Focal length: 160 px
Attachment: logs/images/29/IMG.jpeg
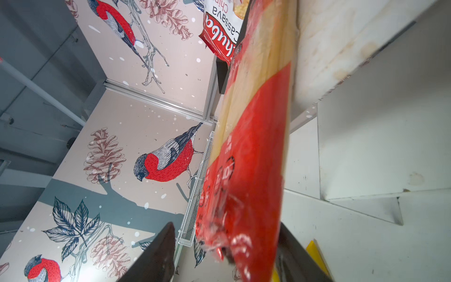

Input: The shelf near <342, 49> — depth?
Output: 7.1 centimetres
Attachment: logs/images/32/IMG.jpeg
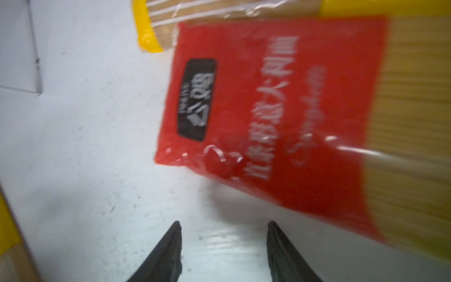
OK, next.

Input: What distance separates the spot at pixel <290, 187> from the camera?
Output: 7.0 centimetres
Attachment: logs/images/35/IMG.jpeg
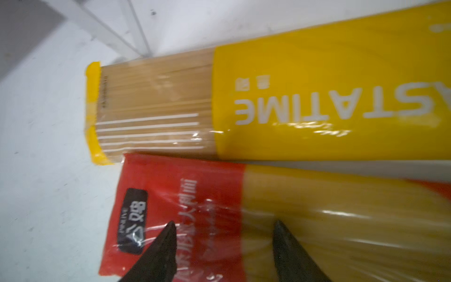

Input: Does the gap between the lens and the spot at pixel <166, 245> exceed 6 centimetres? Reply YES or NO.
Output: YES
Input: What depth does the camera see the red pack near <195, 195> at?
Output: 9.8 centimetres
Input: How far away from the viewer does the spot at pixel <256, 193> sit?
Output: 9.1 centimetres
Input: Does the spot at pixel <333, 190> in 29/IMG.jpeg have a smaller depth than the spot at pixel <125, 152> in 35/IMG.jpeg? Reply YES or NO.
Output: NO
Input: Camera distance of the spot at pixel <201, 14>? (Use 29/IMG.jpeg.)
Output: 44.1 centimetres
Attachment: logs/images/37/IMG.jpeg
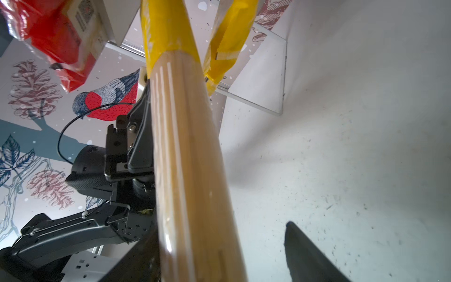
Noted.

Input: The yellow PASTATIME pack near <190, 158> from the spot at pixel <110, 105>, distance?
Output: 85.3 centimetres
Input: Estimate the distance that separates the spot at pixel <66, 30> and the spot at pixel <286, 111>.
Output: 34.4 centimetres
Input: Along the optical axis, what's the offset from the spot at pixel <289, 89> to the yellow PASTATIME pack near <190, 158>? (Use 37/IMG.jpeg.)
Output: -27.4 centimetres
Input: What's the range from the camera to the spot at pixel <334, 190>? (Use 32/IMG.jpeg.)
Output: 6.4 centimetres
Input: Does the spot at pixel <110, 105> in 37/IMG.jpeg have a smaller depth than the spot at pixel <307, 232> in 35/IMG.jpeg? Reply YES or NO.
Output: NO
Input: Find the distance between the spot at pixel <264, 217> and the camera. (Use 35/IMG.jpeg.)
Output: 8.8 centimetres
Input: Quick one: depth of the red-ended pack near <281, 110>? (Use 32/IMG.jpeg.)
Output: 6.8 centimetres
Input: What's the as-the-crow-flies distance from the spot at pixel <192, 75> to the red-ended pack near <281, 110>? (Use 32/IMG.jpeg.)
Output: 4.9 centimetres
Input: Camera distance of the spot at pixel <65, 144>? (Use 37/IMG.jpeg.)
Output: 65.7 centimetres
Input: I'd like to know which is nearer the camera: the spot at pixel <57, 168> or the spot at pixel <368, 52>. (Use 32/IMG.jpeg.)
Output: the spot at pixel <368, 52>
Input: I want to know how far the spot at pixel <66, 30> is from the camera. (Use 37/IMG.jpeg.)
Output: 16.4 centimetres
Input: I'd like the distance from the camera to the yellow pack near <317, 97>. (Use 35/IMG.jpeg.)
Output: 8.5 centimetres
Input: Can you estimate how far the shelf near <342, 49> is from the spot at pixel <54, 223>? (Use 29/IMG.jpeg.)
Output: 94.9 centimetres
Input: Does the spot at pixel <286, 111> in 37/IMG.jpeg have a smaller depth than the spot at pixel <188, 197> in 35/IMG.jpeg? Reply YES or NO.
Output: NO
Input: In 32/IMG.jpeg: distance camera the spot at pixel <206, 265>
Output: 11.6 centimetres
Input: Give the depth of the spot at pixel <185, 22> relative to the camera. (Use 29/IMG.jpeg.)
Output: 47.0 centimetres
